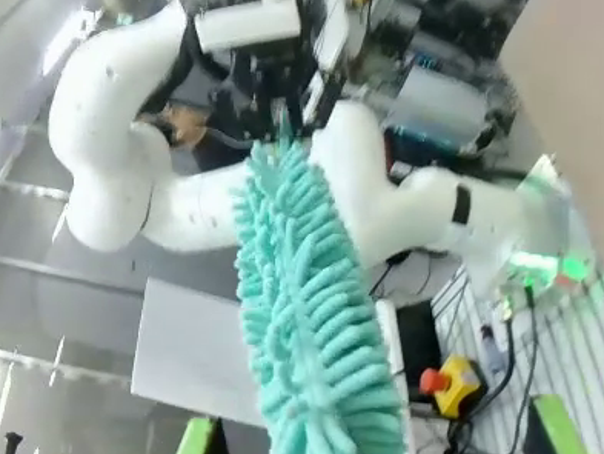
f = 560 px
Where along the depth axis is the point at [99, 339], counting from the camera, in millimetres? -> 2870 mm
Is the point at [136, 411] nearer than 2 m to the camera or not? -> No
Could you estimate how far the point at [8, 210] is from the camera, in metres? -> 3.161 m
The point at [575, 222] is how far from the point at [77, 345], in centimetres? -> 269.4 cm
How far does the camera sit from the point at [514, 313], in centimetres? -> 77.5 cm
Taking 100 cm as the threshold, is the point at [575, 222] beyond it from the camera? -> No
